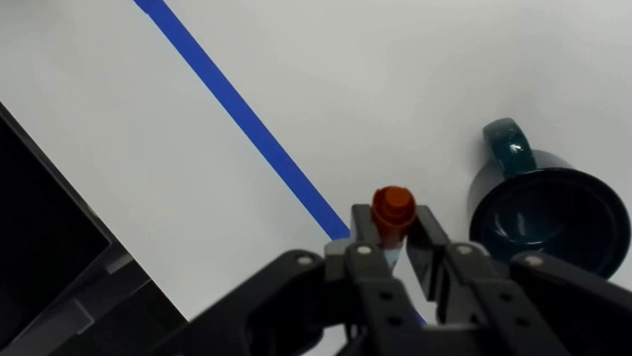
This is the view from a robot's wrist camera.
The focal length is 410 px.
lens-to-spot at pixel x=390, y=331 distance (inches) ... 3.3
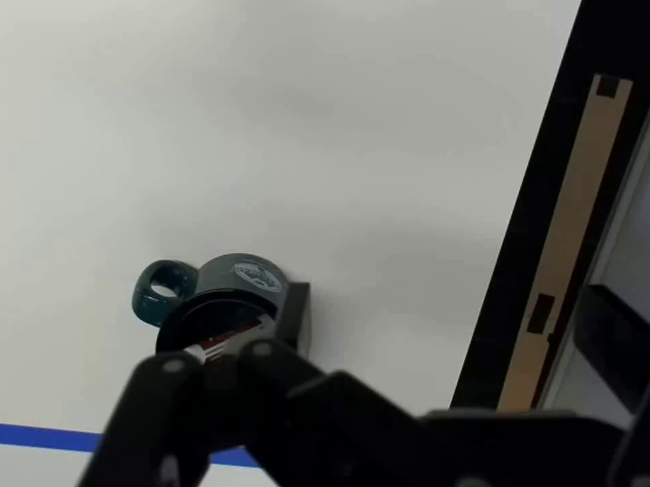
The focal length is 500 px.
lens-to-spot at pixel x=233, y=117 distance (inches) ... 15.9
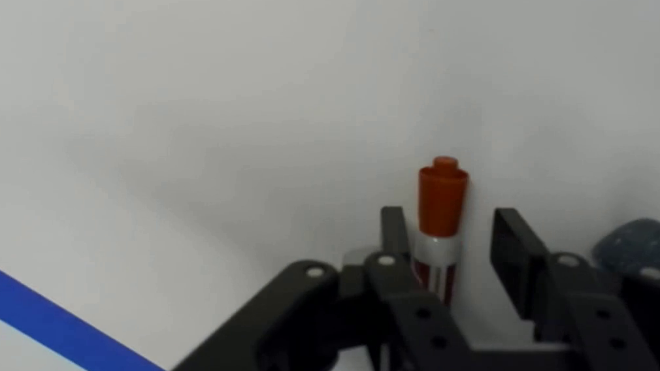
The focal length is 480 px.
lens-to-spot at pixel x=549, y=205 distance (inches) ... 7.1
